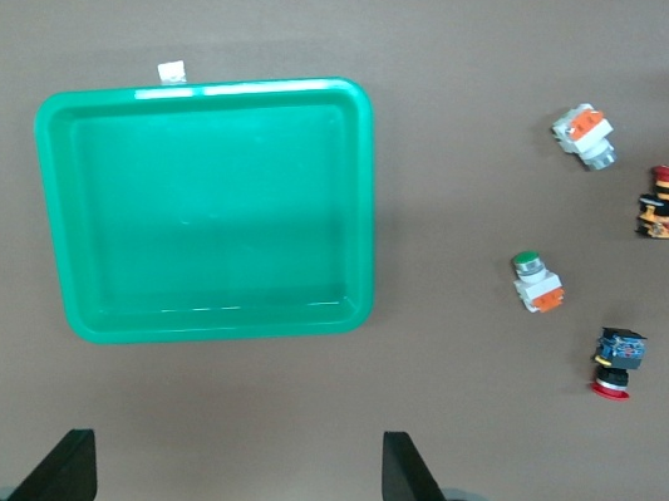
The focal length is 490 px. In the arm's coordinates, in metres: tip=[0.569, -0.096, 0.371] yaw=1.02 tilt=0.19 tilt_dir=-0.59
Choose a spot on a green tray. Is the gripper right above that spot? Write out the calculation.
Green tray: at (210, 207)
Going straight down, the gripper lands at: (263, 218)
Gap right in the image ≈ -0.057 m
Gap up in the image ≈ 0.013 m
Image right, in the arm's axes = (cos(yaw), sin(yaw)) = (cos(1.02), sin(1.02)) = (0.523, 0.852)
Image up, in the arm's axes = (-sin(yaw), cos(yaw)) = (-0.852, 0.523)
Move = gap right × image right + gap up × image up = -0.057 × (0.523, 0.852) + 0.013 × (-0.852, 0.523) = (-0.041, -0.042) m
New position = tip + move = (0.569, -0.096) + (-0.041, -0.042) = (0.528, -0.138) m
Distance to move = √((-0.041)² + (-0.042)²) = 0.059 m
Lined up (within 0.02 m)? 0.059 ≥ 0.02, so no
